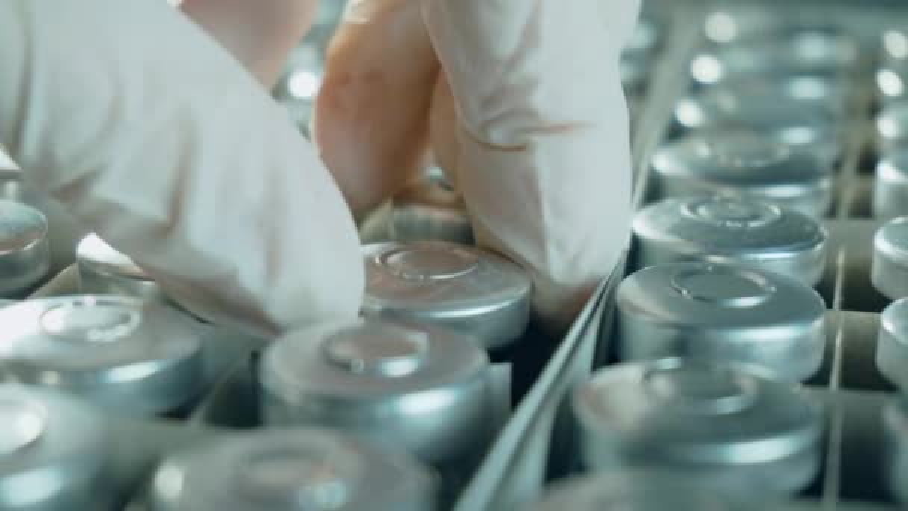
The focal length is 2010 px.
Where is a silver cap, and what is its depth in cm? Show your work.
Location: (702, 425)
Endpoints: (574, 404), (819, 446)
Span in the image = √((819 − 574)² + (446 − 404)²) = 249 px
Physical span ≈ 2.0 cm
Distance = focal length × physical span ÷ span in the image = 2010 × 2.0 ÷ 249 = 16.1 cm
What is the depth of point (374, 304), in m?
0.190
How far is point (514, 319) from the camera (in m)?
0.194
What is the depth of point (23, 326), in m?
0.179
